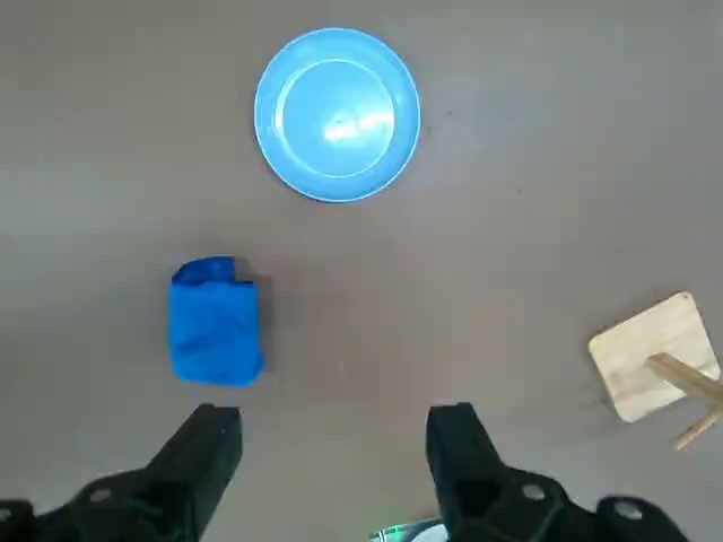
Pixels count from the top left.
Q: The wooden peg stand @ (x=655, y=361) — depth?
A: about 61.9 centimetres
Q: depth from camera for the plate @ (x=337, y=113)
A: about 53.3 centimetres
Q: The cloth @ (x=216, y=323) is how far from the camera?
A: about 56.2 centimetres
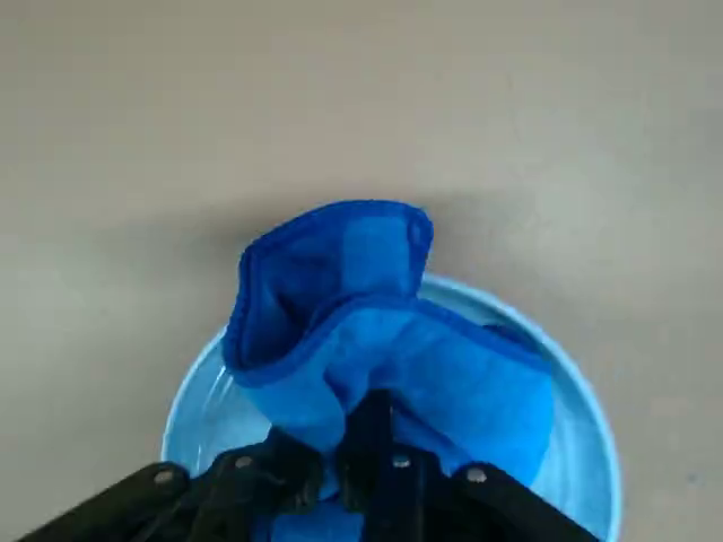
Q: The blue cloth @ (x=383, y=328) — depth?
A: about 12.6 centimetres
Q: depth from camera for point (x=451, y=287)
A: about 17.5 centimetres
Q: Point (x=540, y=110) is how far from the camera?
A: about 18.6 centimetres
